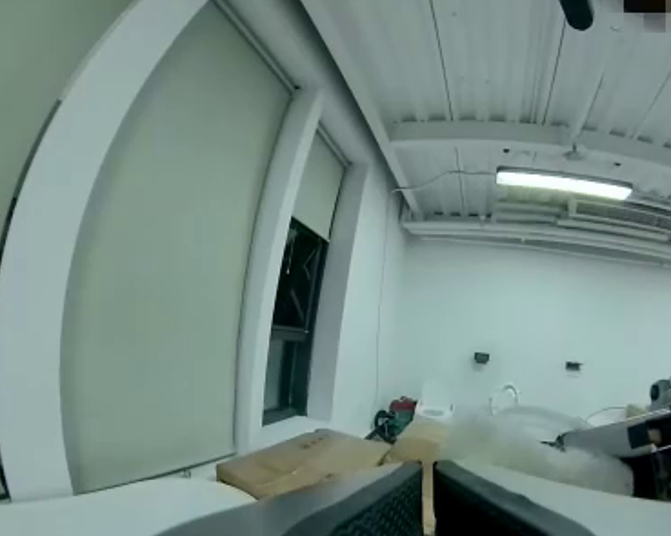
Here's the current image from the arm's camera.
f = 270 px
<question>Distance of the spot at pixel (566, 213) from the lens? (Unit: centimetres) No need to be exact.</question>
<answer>222 cm</answer>
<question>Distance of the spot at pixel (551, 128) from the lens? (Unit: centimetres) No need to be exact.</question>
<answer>155 cm</answer>
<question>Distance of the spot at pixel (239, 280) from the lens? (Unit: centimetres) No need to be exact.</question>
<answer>139 cm</answer>
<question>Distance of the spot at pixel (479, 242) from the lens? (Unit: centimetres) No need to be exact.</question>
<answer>300 cm</answer>
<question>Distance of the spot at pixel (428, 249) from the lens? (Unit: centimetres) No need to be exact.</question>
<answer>329 cm</answer>
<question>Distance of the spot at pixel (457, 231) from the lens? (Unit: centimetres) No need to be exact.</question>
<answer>286 cm</answer>
